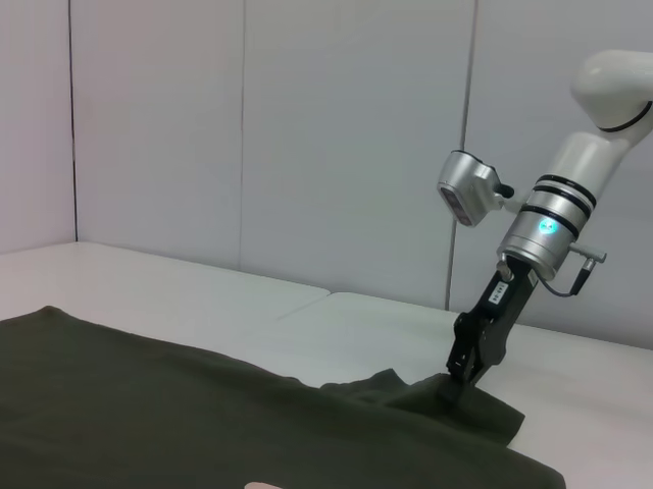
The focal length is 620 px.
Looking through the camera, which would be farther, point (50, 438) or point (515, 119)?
point (515, 119)

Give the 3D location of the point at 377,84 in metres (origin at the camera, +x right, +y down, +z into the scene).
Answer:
(0.084, -0.242, 0.915)

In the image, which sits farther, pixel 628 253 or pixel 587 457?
pixel 628 253

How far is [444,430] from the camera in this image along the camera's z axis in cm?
52.3

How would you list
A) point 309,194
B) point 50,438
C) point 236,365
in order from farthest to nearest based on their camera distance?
1. point 309,194
2. point 236,365
3. point 50,438

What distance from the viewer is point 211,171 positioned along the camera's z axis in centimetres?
107.7

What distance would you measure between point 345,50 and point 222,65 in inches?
8.75

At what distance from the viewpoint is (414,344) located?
2.531ft

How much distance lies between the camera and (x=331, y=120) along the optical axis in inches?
37.74

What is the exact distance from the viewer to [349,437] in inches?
20.76

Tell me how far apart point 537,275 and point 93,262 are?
788 mm

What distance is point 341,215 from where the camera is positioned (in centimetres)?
97.7

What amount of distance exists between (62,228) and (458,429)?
0.93 m

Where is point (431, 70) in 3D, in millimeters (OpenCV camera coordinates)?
(156, -249, 875)

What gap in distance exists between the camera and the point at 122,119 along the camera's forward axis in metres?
1.14

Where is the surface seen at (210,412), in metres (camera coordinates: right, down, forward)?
(-0.099, 0.149, 0.566)

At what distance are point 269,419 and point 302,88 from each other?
1.903 feet

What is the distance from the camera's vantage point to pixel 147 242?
1.17 m

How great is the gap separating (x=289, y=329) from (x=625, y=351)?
0.42 metres

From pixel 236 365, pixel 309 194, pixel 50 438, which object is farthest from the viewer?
pixel 309 194

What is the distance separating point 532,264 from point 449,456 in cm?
18.6

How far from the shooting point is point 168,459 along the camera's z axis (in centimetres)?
48.8

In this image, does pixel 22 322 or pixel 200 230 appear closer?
pixel 22 322
